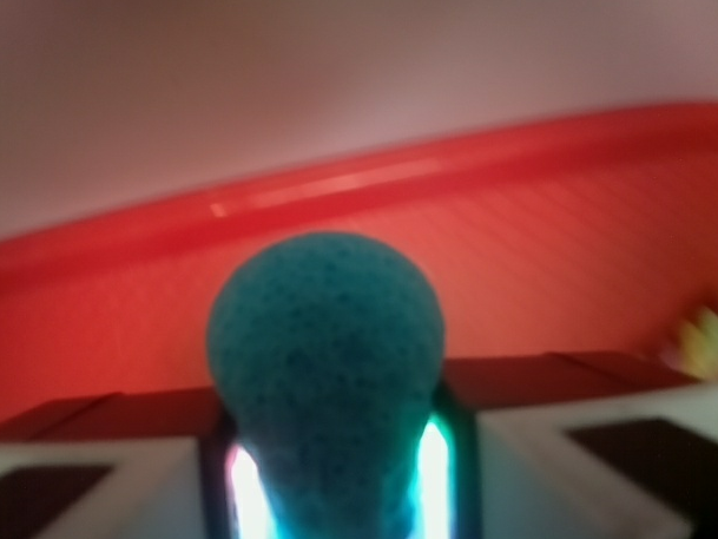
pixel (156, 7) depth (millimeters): 146
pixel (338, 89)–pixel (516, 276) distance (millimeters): 97
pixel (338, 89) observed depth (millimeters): 144
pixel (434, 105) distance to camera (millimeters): 143
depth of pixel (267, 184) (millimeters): 143
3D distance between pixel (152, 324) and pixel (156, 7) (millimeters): 127
